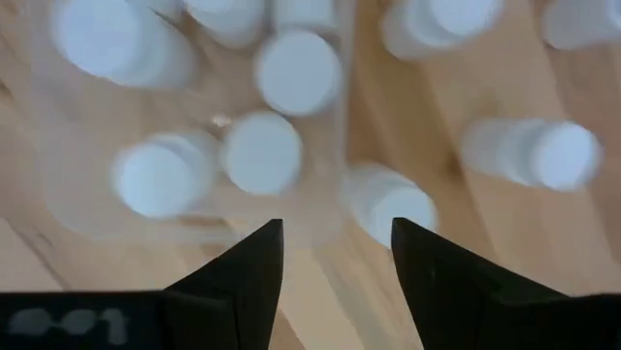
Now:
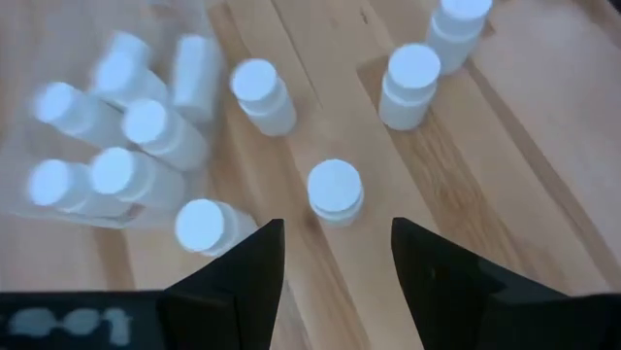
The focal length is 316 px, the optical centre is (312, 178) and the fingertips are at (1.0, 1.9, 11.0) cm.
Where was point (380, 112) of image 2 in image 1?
[544, 24]
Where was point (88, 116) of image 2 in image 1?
[160, 51]
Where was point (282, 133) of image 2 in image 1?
[416, 56]
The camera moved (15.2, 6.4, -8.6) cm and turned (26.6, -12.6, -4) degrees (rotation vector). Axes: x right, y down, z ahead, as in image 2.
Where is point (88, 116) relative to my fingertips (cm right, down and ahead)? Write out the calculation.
Same point in image 1: (160, 51)
Lens distortion: small
Corrected for the turn = (160, 51) rotated by (-26.6, 12.6, 4) degrees = (250, 201)
Shift in x = 250 - 88 = 162 px
Pixels from centre = 250 - 312 = -62 px
Depth = (focal length * move right - pixels from centre * move ahead) / shift = (316 * 15.2 - (-62) * (-8.6)) / 162 = (4803.2 - 533.2) / 162 = 4270 / 162 = 26.4 cm
Right of the camera ≈ -19.0 cm
Down from the camera ≈ -5.3 cm
From the fingertips = (right, down, depth) - fingertips = (-19.0, -5.3, 26.4) - (1.0, 1.9, 11.0) = (-20.0, -7.2, 15.4) cm
Between the fingers? no
